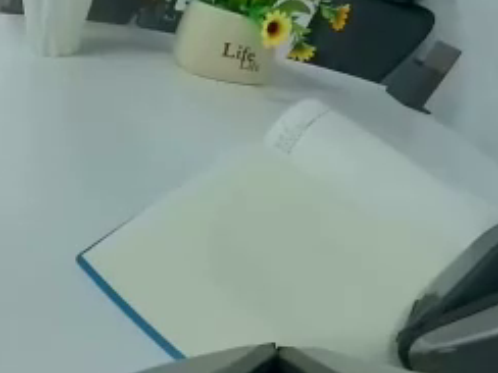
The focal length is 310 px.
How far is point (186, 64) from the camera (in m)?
0.326
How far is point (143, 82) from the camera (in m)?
0.269
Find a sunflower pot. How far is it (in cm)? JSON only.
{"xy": [219, 43], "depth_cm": 31.3}
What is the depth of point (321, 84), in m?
0.496
